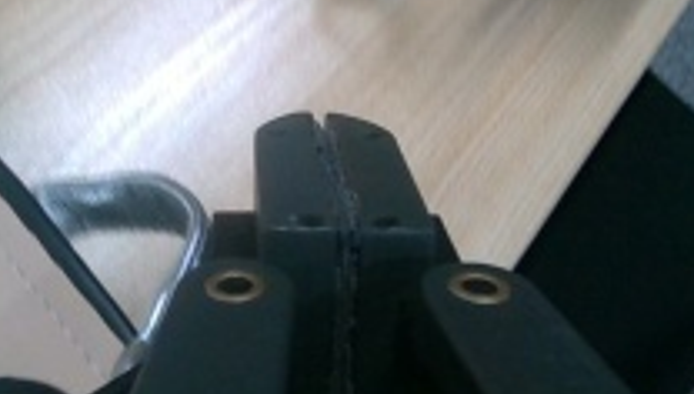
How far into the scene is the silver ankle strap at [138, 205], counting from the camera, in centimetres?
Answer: Around 14.8 centimetres.
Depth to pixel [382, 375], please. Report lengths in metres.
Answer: Around 0.088 metres.
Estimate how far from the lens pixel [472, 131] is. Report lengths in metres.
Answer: Around 0.181 metres.
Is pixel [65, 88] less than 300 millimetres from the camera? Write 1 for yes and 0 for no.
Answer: 1
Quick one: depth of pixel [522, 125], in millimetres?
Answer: Around 187 millimetres.
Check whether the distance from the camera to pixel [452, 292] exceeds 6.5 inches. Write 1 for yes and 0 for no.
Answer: 0
